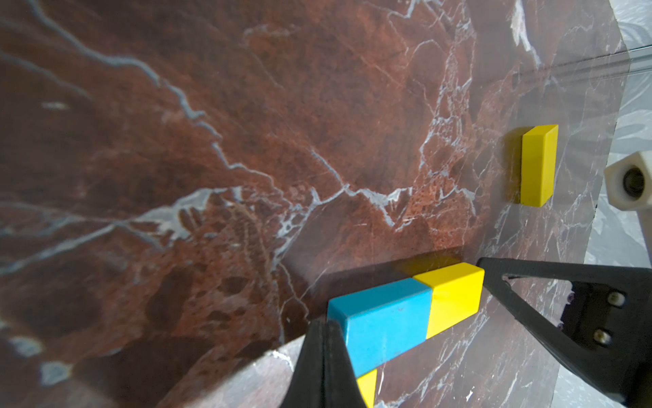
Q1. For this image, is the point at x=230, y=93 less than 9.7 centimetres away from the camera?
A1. Yes.

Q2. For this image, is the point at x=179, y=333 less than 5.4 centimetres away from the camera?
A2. No.

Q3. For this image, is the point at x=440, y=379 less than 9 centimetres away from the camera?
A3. No.

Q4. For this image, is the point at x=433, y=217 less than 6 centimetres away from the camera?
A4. No.

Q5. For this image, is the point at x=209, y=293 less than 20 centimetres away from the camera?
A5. Yes.

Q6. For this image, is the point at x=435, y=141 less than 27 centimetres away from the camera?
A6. Yes.

